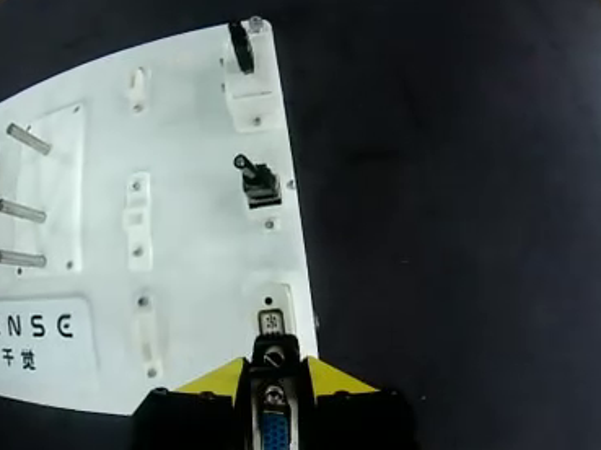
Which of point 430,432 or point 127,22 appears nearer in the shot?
point 430,432

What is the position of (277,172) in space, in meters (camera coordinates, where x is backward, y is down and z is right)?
(-0.193, -0.030, -0.013)

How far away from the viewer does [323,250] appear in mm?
195

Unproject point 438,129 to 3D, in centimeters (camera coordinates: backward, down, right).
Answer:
(-20.8, -6.3, 9.1)

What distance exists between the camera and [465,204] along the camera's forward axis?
0.653ft

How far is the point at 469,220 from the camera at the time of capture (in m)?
0.197

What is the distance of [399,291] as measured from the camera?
191 millimetres

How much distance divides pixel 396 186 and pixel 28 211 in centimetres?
23.0

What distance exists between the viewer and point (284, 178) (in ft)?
0.629

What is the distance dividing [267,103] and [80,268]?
153 millimetres

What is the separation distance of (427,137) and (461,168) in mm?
30

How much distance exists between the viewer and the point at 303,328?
18.1cm

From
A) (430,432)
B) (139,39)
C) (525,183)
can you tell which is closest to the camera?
(430,432)

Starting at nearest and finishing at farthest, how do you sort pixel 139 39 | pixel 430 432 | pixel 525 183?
pixel 430 432 < pixel 525 183 < pixel 139 39

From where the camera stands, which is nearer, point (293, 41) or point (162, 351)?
point (162, 351)

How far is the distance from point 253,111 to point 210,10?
0.389 ft

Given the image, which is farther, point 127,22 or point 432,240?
point 127,22

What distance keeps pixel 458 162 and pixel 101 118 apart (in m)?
0.241

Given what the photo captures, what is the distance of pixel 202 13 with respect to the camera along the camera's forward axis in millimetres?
227

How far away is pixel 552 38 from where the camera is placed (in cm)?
22.6

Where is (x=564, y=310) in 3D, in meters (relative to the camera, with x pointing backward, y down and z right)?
(-0.186, 0.058, 0.187)

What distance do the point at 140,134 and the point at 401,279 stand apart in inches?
7.25

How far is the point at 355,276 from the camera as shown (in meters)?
0.192
